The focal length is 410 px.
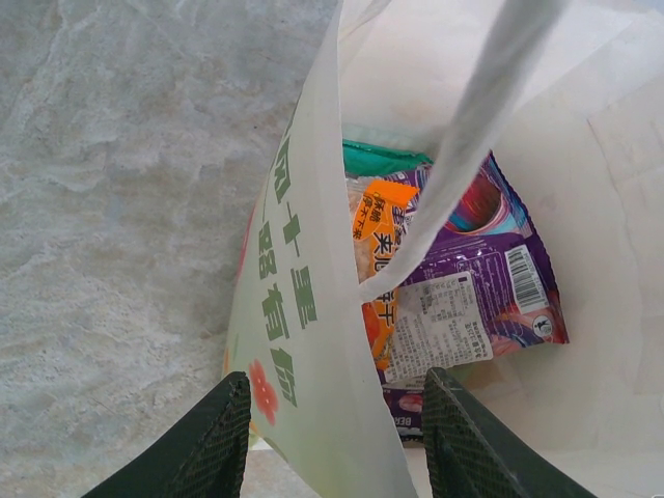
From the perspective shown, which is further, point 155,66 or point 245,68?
point 245,68

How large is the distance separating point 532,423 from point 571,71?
0.602 ft

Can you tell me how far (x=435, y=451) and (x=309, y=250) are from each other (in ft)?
0.181

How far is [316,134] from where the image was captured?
10.4 centimetres

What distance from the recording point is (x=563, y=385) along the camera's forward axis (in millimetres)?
205

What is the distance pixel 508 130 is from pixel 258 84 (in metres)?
0.257

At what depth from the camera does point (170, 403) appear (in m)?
0.287

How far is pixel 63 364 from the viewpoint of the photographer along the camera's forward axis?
0.270 metres

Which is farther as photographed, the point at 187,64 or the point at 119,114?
the point at 187,64

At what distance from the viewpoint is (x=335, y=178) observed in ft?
0.318

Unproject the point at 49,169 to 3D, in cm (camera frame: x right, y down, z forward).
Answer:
(-21.3, -6.1, 30.4)

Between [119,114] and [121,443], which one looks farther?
[119,114]

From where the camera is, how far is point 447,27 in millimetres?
192

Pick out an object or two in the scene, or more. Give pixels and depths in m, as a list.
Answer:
- purple packet (498, 292): 0.223 m
- orange packet (375, 224): 0.204 m
- teal packet (378, 158): 0.272 m

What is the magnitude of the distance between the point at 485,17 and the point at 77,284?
30.2cm

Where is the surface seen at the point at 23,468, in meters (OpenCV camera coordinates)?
(-0.187, 0.132, 0.245)

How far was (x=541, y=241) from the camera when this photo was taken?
8.99 inches

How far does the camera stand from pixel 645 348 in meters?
0.179
